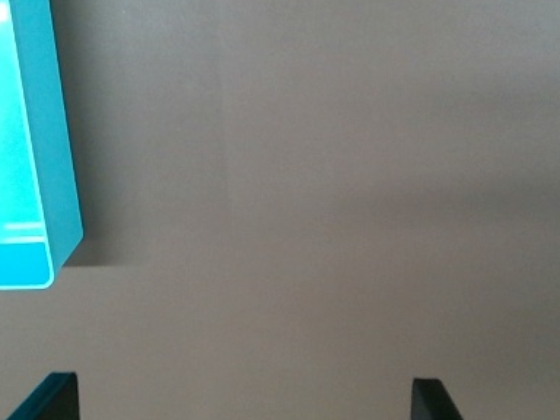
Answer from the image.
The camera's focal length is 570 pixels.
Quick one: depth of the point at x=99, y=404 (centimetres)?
Close to 67.8 centimetres.
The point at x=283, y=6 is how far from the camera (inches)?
The depth is 21.1 inches.
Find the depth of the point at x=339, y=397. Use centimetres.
Roughly 66.1 centimetres.
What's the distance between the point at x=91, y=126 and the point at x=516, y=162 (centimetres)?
Best guess: 43.6 centimetres.
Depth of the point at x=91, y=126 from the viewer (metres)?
That's 0.578 metres.
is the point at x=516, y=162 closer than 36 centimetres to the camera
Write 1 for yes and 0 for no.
0
